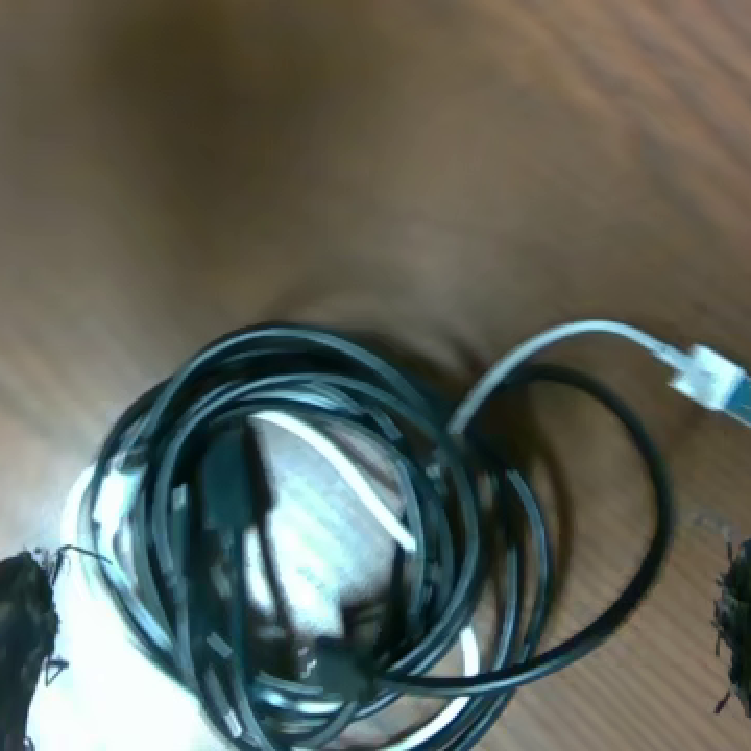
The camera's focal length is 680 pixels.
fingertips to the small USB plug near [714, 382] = 0.139m
